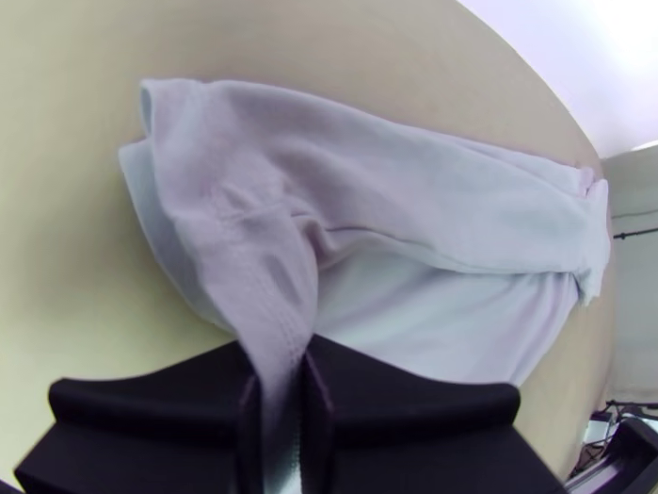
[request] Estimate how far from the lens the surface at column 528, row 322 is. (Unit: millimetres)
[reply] 235 millimetres
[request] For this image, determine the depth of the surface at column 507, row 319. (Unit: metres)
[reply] 0.217 metres
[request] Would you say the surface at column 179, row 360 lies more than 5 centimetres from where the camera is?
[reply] yes
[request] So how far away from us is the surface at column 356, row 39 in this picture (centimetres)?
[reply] 17.1 centimetres
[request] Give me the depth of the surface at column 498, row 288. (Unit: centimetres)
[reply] 21.0 centimetres
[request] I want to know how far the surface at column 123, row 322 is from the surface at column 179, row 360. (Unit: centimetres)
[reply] 2.5 centimetres
